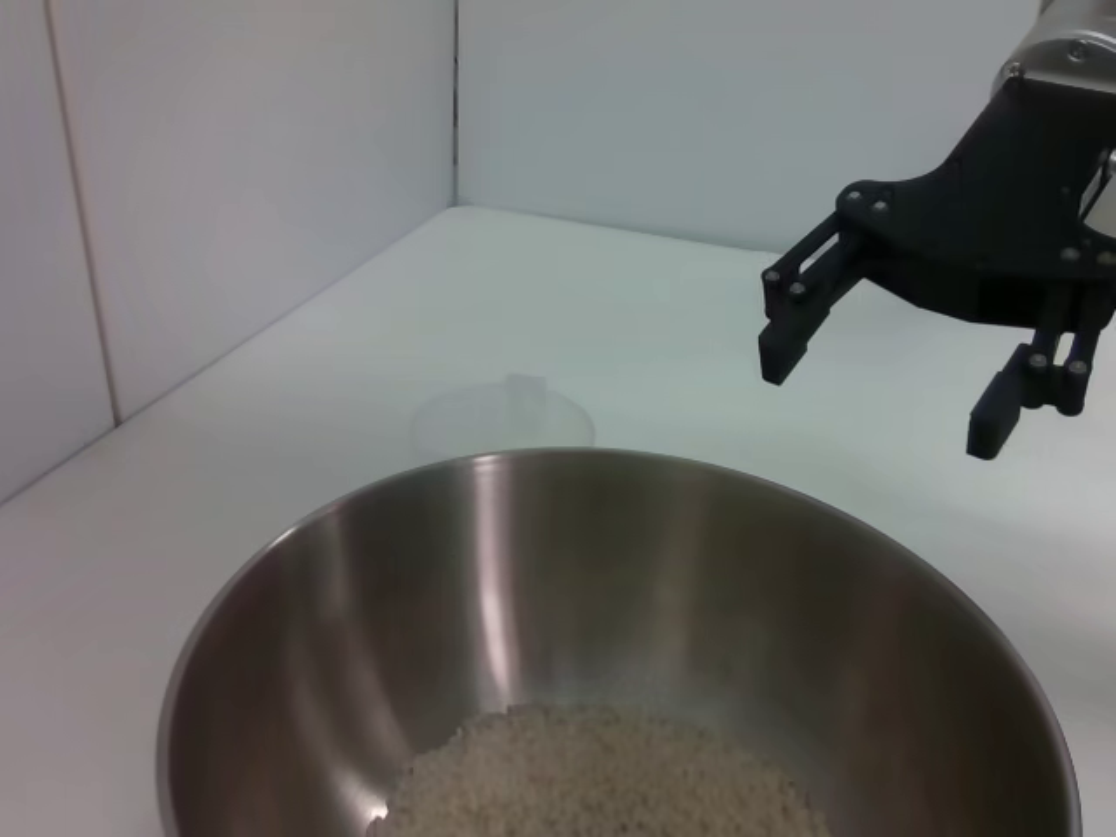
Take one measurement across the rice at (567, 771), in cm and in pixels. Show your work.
Physical size ≈ 12.3 cm
Edge pixels: (407, 771), (780, 771)
Size in the image = 780 − 407 = 373 px
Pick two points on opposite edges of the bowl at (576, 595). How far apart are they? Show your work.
Physical size ≈ 22.3 cm
Edge pixels: (185, 643), (1008, 643)
Size in the image = 1008 − 185 = 823 px
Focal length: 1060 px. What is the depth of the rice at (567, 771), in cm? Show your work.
Depth = focal length × physical size ÷ size in the image = 1060 × 12.3 ÷ 373 = 35.0 cm
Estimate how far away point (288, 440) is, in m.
0.536
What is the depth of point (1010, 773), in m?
0.282
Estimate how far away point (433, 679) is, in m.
0.360
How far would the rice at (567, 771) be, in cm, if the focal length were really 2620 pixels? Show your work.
Depth = focal length × physical size ÷ size in the image = 2620 × 12.3 ÷ 373 = 86.4 cm
